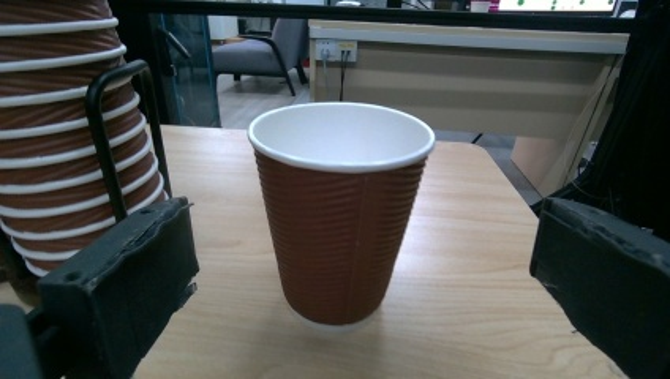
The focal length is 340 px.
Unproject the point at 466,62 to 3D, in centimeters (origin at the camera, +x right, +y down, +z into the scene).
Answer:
(54.1, -51.7, 139.5)

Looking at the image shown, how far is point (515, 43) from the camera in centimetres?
131.3

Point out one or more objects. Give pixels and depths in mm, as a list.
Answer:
- cup (340, 213): 141 mm

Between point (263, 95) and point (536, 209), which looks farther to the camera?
point (263, 95)

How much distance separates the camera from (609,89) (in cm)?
133.3

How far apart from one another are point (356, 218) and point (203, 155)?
1.007 ft

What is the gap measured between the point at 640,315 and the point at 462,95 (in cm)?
154.0

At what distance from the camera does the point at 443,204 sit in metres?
0.32

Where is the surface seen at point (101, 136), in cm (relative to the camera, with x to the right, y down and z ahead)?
(-11.7, -2.6, 17.1)

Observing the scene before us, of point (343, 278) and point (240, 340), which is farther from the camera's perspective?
point (240, 340)

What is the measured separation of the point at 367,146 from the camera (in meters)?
0.20

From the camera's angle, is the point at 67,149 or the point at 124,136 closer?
the point at 67,149

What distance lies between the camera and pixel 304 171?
0.437ft

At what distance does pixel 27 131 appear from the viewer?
0.16 meters

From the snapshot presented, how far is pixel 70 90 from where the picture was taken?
0.16 meters

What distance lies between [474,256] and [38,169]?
27.1 cm

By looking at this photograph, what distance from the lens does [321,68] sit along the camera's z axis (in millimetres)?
1453

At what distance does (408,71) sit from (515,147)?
1.00 m
